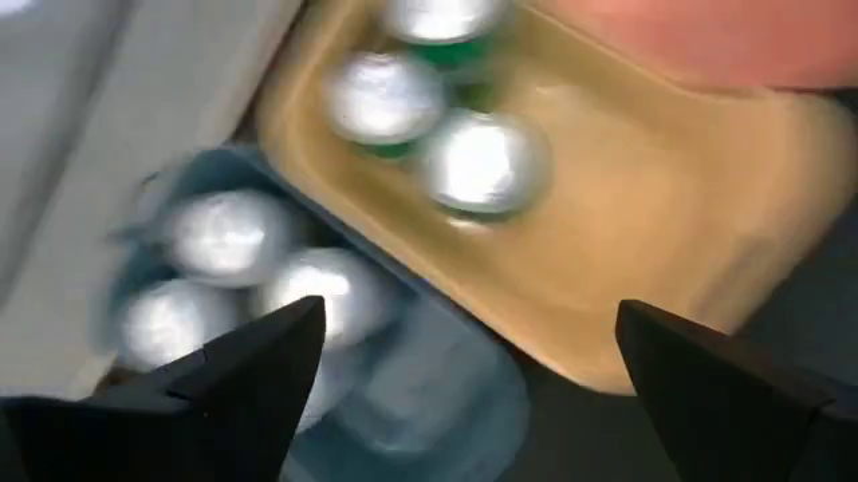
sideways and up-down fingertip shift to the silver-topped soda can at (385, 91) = left: 4cm and up: 5cm
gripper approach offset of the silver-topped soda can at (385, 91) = 16cm
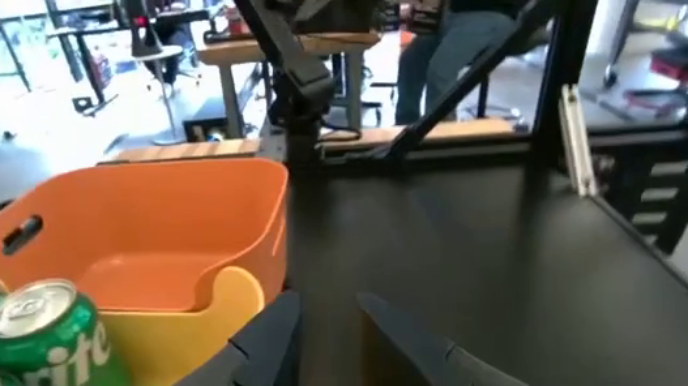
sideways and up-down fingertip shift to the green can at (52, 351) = left: 16cm and down: 10cm
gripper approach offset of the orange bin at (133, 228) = 39cm
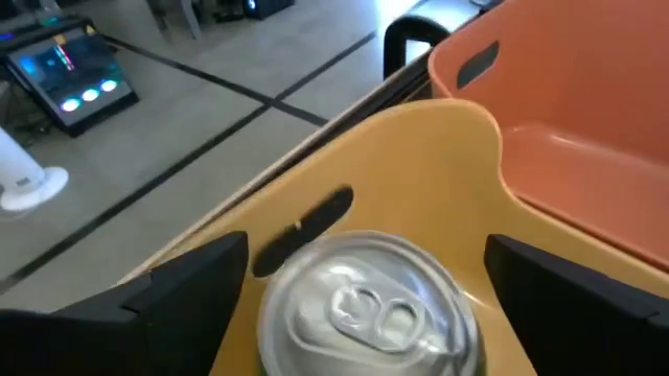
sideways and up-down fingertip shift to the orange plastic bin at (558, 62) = right: 17cm and up: 6cm
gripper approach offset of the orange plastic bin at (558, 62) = 20cm
